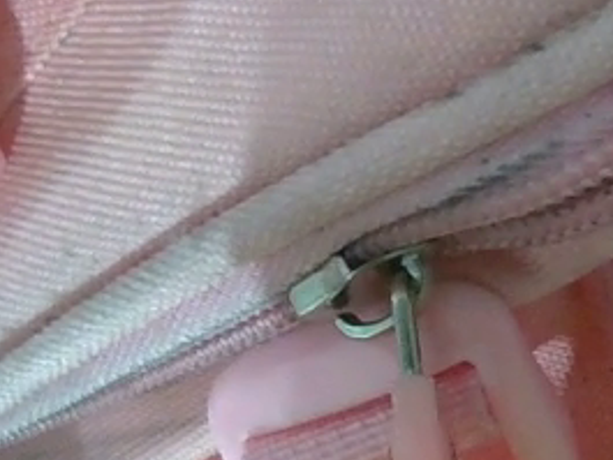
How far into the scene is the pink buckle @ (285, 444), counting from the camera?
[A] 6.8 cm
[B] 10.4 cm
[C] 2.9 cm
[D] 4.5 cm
B
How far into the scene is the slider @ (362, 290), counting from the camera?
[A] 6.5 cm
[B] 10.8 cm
B
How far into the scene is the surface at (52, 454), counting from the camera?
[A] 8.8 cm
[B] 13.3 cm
B
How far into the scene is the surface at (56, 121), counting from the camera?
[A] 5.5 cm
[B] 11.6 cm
B
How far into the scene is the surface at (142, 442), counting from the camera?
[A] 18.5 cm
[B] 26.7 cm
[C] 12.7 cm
C
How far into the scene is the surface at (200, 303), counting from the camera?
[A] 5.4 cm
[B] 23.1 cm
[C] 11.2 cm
C
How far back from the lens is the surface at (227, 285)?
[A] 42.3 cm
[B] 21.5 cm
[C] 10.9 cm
C
